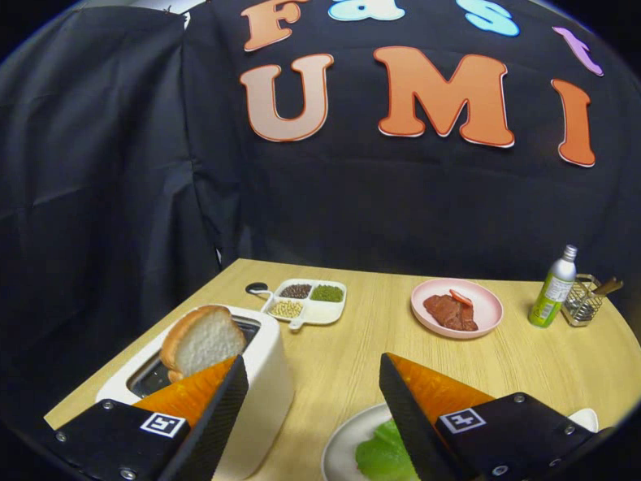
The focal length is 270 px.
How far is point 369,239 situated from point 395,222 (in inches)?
4.18

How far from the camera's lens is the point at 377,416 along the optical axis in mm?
261

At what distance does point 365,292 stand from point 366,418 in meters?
0.378

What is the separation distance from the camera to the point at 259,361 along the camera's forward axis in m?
0.209

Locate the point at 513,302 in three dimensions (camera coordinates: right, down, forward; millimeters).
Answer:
(471, 166, 508)

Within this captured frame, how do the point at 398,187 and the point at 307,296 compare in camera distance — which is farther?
the point at 398,187

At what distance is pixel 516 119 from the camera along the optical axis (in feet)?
1.591

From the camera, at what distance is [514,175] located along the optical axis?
0.563 m

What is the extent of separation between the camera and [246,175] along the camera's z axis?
0.912m

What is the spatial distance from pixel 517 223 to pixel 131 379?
88.0cm

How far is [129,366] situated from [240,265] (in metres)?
0.615

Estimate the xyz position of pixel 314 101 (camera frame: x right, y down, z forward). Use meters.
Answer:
(-0.017, -0.471, 0.689)

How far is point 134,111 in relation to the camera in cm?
59.7

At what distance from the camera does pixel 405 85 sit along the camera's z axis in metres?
0.569

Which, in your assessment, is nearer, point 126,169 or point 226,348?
point 226,348

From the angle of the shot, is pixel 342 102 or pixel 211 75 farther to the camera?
pixel 211 75

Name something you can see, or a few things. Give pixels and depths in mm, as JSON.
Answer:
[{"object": "bread slice", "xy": [202, 340], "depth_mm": 184}]

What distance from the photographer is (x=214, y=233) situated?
3.258ft
